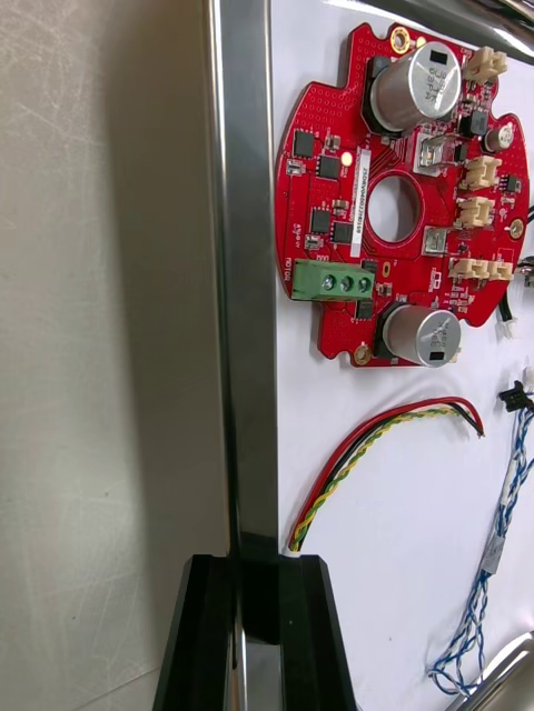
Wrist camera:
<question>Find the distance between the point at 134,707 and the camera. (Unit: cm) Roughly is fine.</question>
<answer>14 cm</answer>
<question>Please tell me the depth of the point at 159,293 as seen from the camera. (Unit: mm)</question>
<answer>113 mm</answer>
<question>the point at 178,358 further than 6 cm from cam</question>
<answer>Yes</answer>
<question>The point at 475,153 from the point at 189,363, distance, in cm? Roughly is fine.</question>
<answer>12 cm</answer>
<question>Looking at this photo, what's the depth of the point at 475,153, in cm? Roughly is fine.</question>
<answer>15 cm</answer>
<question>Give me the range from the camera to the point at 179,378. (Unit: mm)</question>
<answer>120 mm</answer>
